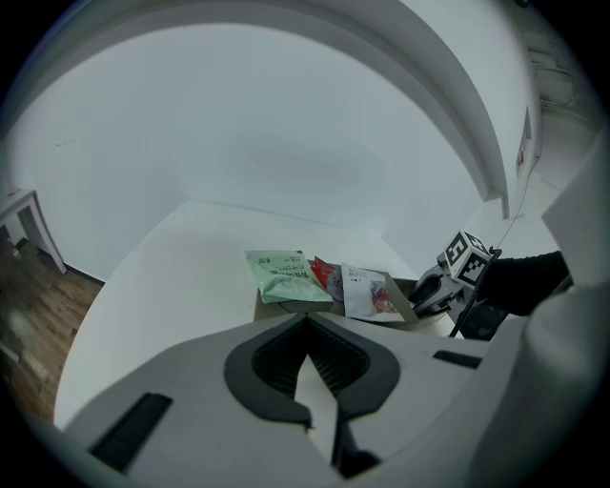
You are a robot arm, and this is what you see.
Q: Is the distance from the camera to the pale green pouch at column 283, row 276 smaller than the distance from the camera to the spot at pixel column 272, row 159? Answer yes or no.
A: yes
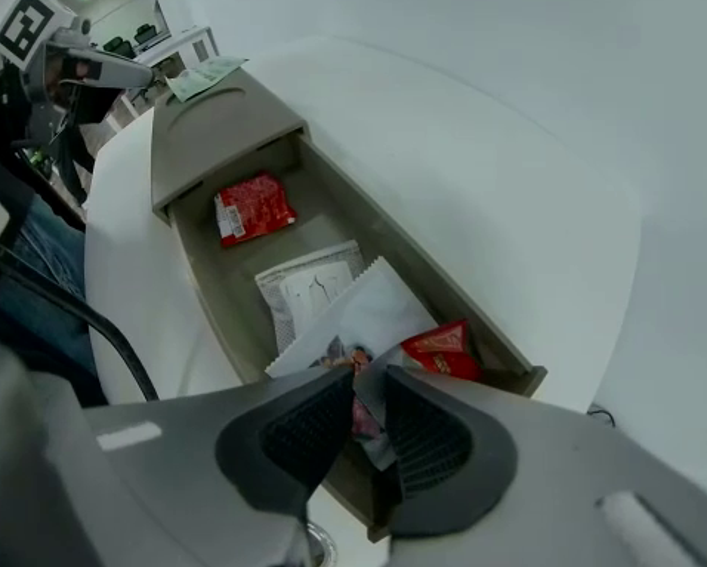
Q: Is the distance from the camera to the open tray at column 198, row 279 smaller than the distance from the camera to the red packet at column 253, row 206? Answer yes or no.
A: yes
